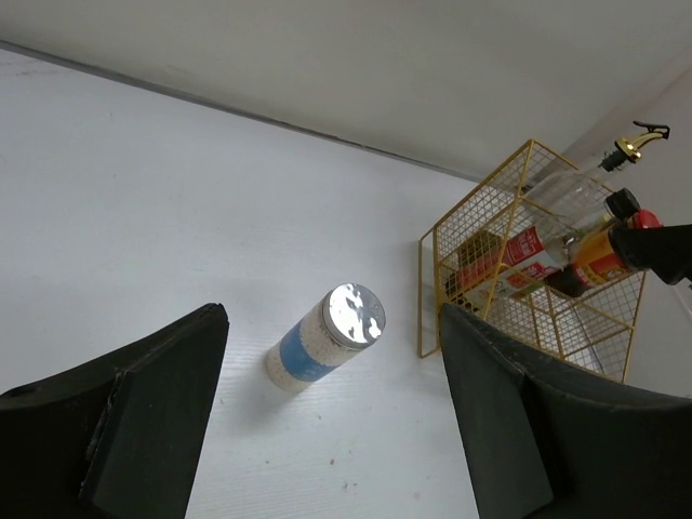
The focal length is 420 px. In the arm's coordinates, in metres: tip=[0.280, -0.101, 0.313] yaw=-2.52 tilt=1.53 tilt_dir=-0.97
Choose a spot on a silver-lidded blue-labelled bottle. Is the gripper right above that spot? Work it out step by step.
Silver-lidded blue-labelled bottle: at (344, 323)
Going straight down, the gripper lands at: (175, 467)
Error right in the image ≈ 0.087 m
Error up in the image ≈ 0.093 m
Image right, in the arm's axes = (cos(yaw), sin(yaw)) = (cos(-2.52), sin(-2.52)) = (-0.813, -0.582)
Image up, in the arm's axes = (-sin(yaw), cos(yaw)) = (0.582, -0.813)
Move = error right × image right + error up × image up = 0.087 × (-0.813, -0.582) + 0.093 × (0.582, -0.813) = (-0.017, -0.126) m
New position = tip + move = (0.280, -0.101) + (-0.017, -0.126) = (0.263, -0.227) m
Length of the move = √((-0.017)² + (-0.126)²) = 0.127 m
Lined up (within 0.02 m)? 0.127 ≥ 0.02, so no
